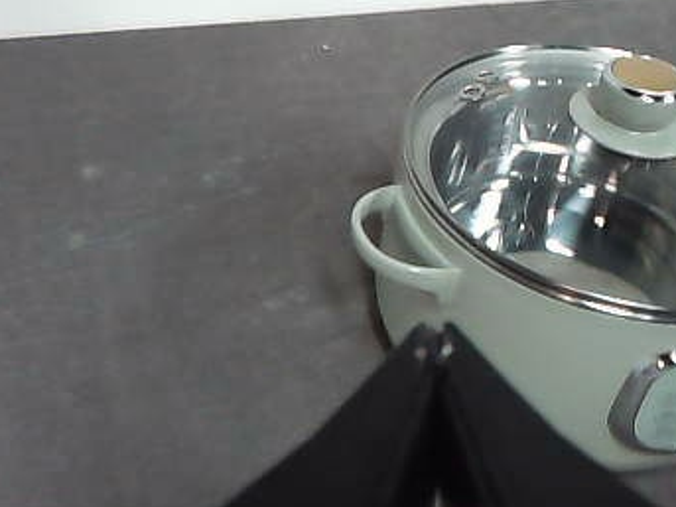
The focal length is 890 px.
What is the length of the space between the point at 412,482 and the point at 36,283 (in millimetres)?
504

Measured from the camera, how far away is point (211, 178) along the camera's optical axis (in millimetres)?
656

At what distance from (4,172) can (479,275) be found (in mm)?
376

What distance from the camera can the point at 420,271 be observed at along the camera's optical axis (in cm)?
42.8

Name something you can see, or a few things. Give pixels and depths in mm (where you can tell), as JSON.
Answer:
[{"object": "pot", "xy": [578, 330], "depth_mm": 406}, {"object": "lid", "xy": [617, 174]}]

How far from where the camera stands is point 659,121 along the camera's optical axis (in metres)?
0.435

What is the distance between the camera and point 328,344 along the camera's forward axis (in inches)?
21.67

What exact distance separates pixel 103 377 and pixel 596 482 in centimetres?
46.5

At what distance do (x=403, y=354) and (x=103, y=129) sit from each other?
23.82 inches

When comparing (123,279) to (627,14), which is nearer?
(123,279)

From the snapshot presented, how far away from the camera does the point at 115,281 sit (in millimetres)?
576

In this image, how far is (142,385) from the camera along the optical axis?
52.1cm

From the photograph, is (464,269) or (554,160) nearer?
(464,269)

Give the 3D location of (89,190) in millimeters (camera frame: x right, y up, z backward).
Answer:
(-169, 44, -637)

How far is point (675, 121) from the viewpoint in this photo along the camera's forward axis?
440mm

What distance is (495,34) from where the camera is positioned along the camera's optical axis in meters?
0.842

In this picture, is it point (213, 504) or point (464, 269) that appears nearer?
point (464, 269)

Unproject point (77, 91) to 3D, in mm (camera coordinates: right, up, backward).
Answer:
(-202, 128, -720)
